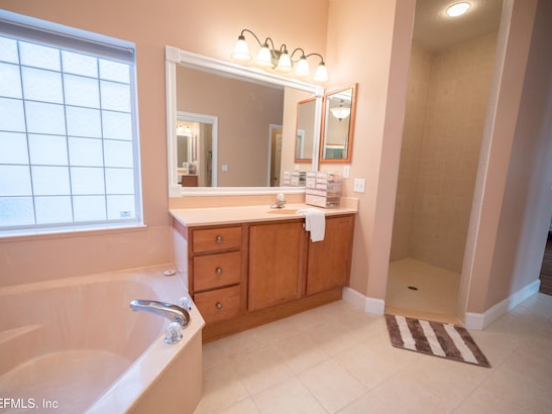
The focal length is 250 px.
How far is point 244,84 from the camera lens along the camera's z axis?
212cm

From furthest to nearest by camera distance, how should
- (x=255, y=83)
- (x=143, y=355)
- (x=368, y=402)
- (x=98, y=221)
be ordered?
(x=255, y=83) → (x=98, y=221) → (x=368, y=402) → (x=143, y=355)

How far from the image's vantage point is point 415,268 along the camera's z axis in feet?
10.7

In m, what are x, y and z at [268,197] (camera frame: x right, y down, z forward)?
(-0.07, -0.09, 2.34)

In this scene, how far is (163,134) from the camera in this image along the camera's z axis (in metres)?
1.79

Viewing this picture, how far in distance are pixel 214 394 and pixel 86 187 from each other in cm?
156

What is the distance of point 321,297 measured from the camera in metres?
2.26

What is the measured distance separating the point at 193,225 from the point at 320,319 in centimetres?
131

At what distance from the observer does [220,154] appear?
2.10m

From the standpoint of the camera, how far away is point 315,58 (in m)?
2.41

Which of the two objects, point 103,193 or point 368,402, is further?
point 103,193

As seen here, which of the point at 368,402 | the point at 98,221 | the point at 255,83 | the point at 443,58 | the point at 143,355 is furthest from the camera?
the point at 443,58

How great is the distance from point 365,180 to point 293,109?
3.16 ft

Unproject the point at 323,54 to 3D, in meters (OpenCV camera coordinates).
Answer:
(0.45, -1.47, 2.45)

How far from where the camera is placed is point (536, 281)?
2.66 m

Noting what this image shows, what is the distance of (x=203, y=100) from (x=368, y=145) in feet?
4.47

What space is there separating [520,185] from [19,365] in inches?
141

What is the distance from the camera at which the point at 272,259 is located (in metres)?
1.82

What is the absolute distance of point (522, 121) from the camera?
1.90 m

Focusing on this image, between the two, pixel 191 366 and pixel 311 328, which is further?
pixel 311 328

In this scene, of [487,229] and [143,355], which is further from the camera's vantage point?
[487,229]

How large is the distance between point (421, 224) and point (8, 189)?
408cm

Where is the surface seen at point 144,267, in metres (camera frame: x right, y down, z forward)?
(-0.97, 0.44, 1.84)
